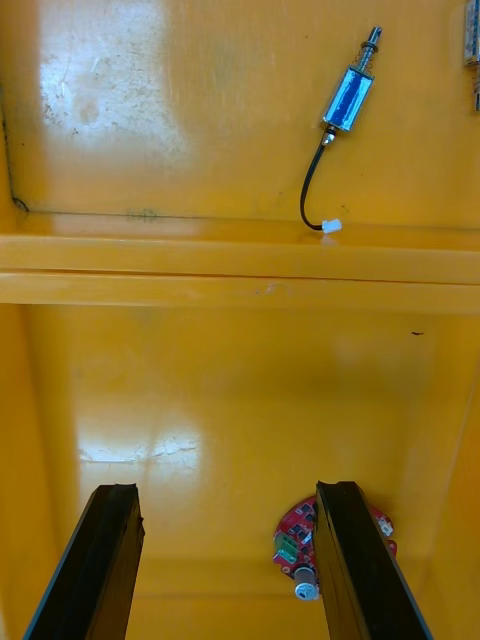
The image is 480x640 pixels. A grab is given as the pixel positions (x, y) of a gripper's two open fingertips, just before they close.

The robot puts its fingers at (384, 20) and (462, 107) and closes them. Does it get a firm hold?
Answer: No

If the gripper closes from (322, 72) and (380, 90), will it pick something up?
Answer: Yes

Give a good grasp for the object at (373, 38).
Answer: [[324, 63], [383, 97]]

